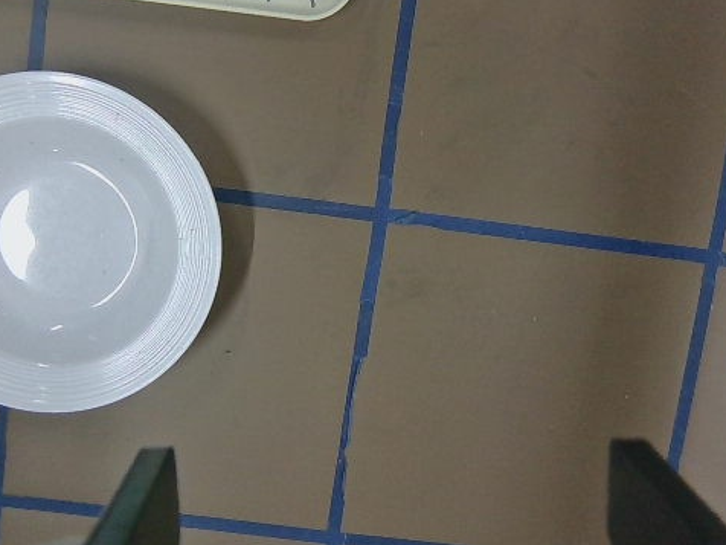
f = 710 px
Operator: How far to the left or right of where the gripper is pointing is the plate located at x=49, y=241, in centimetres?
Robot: Left 20.7 cm.
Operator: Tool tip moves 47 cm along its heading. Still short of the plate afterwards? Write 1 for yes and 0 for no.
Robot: 0
